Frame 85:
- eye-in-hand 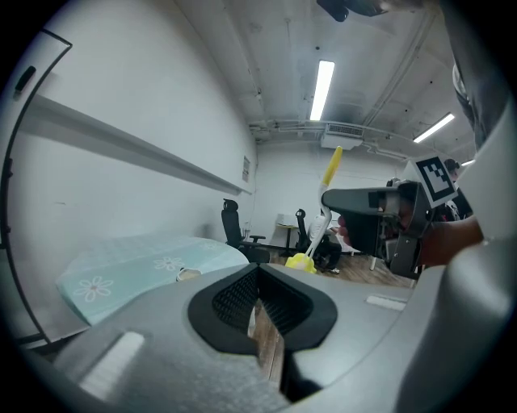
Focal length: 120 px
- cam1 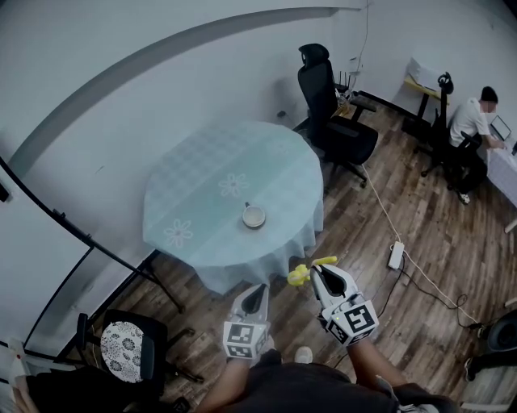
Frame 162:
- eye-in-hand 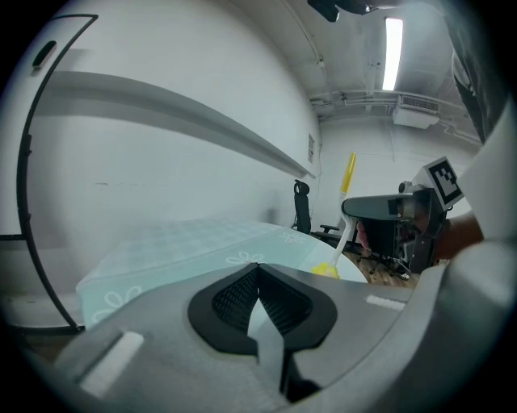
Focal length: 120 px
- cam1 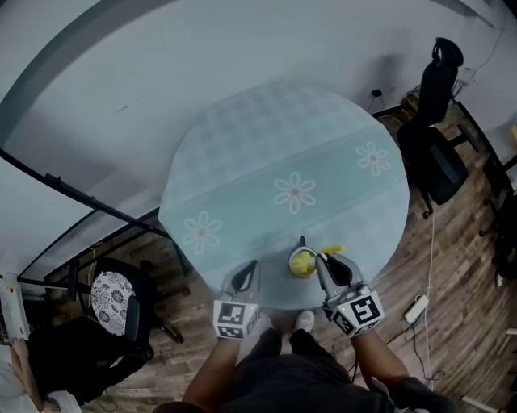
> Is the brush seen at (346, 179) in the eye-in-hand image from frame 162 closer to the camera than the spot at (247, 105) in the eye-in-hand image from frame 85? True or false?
True
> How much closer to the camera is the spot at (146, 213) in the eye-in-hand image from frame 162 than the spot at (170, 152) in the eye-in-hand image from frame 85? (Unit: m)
0.33
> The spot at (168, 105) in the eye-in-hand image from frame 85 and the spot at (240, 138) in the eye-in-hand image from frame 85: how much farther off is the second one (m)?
1.62
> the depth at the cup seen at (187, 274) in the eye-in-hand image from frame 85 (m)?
0.41
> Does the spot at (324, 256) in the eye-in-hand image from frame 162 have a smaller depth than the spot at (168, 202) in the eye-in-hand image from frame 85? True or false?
True
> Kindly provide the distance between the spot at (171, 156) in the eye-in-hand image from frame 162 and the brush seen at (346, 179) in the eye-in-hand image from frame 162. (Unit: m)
0.88
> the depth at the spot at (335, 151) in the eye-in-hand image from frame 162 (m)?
2.58
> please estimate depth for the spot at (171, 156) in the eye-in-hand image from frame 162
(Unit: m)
0.64
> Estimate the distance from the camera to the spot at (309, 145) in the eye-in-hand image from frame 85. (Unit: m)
3.20
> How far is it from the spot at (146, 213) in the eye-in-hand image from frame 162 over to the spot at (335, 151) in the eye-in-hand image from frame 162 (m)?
3.53
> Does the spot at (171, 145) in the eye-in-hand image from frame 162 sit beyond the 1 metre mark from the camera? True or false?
False
